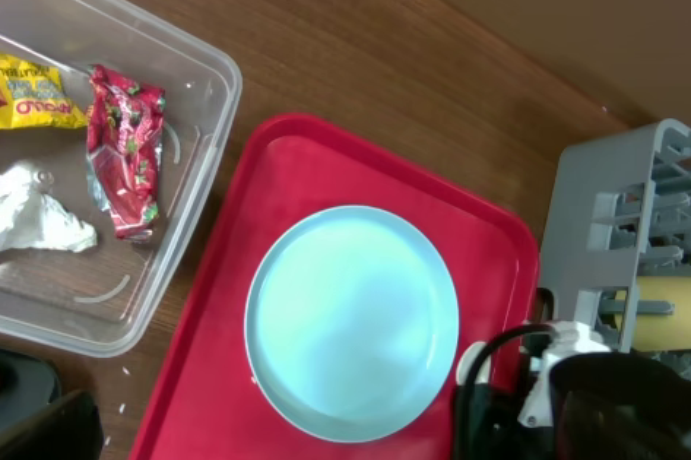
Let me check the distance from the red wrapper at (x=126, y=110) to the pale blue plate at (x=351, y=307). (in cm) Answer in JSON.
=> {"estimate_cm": 22.5}
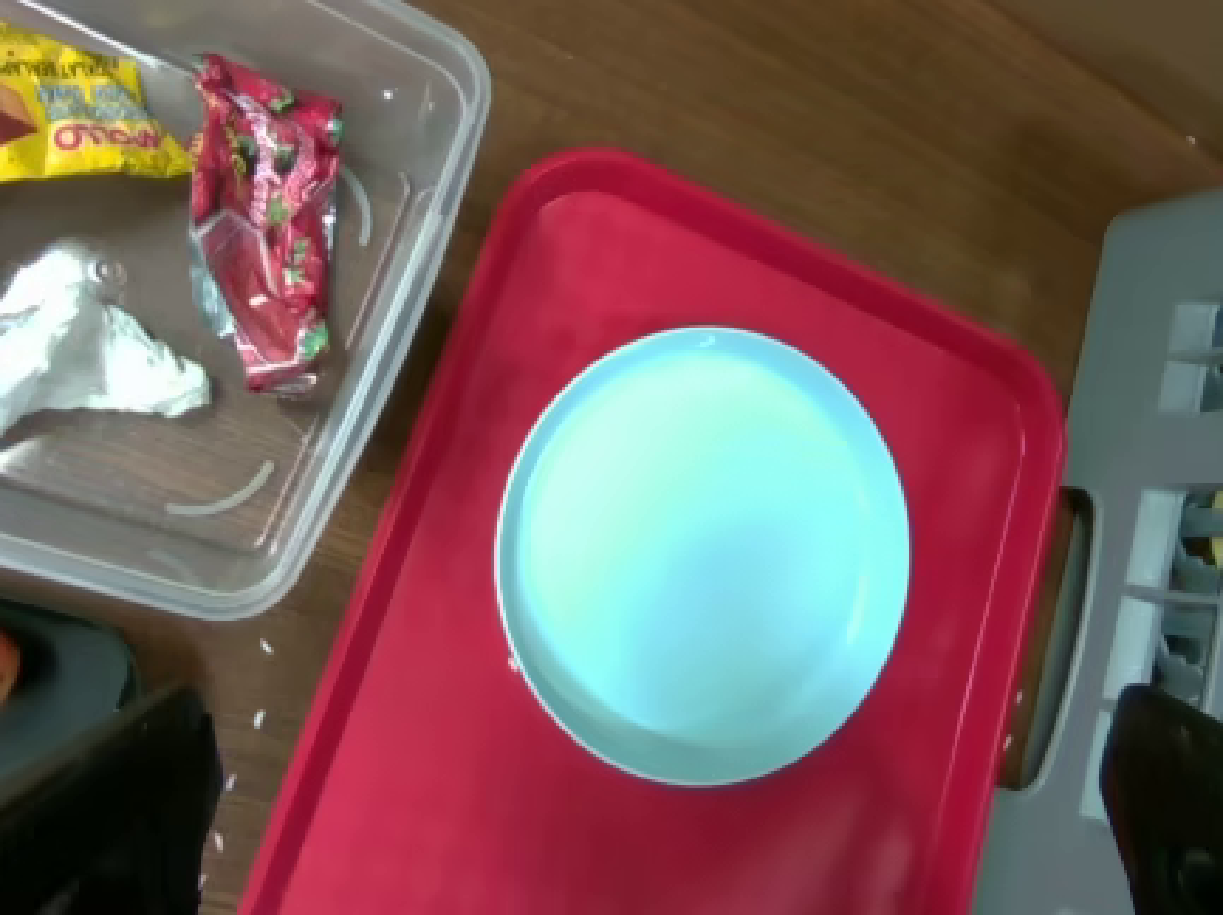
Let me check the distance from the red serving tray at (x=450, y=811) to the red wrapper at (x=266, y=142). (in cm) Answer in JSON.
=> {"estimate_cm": 25.6}
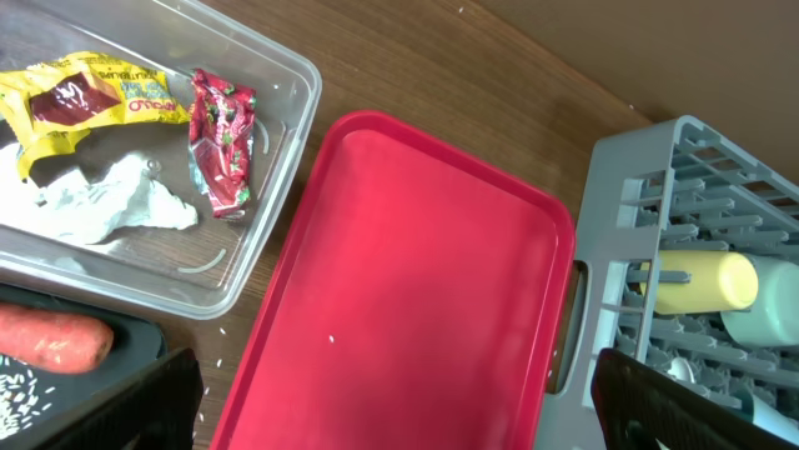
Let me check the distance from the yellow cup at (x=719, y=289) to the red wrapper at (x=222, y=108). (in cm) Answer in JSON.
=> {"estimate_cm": 49.0}
